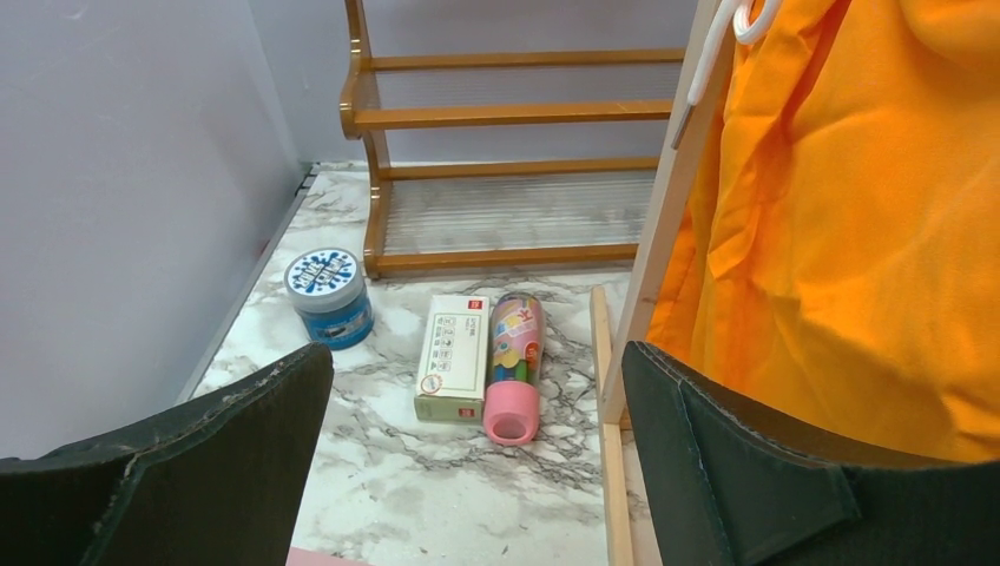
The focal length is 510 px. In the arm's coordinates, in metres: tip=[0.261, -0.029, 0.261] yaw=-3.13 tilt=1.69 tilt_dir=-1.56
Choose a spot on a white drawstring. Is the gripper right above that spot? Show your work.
White drawstring: pixel (744, 28)
Where the gripper would land: below the image
Gap right in the image ≈ 0.091 m
Gap up in the image ≈ 0.094 m
Image right, in the arm's axes = (cos(yaw), sin(yaw)) = (cos(-3.13), sin(-3.13)) = (-1.000, -0.012)
Image up, in the arm's axes = (-sin(yaw), cos(yaw)) = (0.012, -1.000)
Move = gap right × image right + gap up × image up = 0.091 × (-1.000, -0.012) + 0.094 × (0.012, -1.000) = (-0.090, -0.095) m
Target = tip + move = (0.261, -0.029) + (-0.090, -0.095) = (0.171, -0.124) m
Distance to move = √((-0.090)² + (-0.095)²) = 0.131 m
Lined up (within 0.02 m)? 0.131 ≥ 0.02, so no
